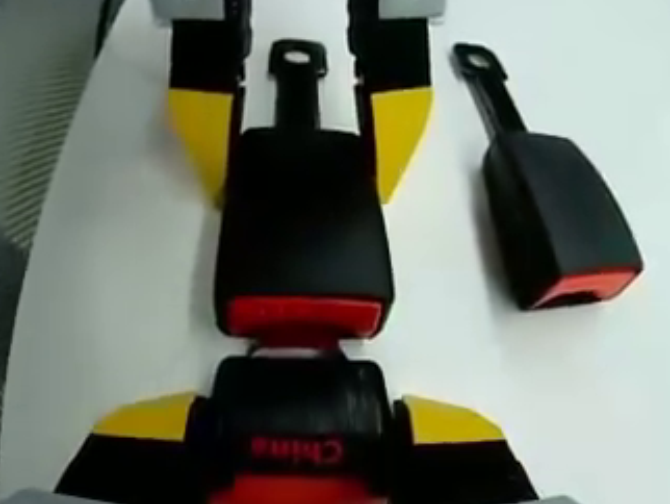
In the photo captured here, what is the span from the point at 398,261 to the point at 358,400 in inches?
2.59

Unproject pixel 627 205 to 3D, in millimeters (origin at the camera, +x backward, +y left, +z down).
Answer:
(-202, -161, -19)

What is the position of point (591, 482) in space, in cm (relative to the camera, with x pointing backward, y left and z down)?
(-13.5, -10.2, 9.3)

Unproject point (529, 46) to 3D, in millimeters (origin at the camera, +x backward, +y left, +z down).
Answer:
(-257, -137, -133)

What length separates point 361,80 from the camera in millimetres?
145

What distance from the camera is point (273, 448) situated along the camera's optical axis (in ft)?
0.34

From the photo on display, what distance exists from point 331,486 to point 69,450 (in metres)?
0.08

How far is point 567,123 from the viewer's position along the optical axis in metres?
0.22

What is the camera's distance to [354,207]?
0.449 ft

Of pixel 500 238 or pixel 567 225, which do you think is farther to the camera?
pixel 500 238

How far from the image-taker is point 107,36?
0.21 meters

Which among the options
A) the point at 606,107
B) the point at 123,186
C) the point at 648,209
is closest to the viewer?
the point at 123,186

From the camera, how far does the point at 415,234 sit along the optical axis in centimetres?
17.3

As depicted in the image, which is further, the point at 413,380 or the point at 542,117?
the point at 542,117

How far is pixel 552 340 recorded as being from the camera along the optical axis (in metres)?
0.16

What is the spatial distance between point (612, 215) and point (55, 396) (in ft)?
0.71

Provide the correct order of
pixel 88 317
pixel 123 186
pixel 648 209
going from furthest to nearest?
pixel 648 209 > pixel 123 186 > pixel 88 317

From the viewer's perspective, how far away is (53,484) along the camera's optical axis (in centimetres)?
10.7

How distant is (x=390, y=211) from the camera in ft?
0.58

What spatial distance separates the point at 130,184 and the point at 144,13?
12.8 centimetres

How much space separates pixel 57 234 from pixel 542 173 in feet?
0.63

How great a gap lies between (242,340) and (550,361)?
0.12m

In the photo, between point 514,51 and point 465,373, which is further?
point 514,51
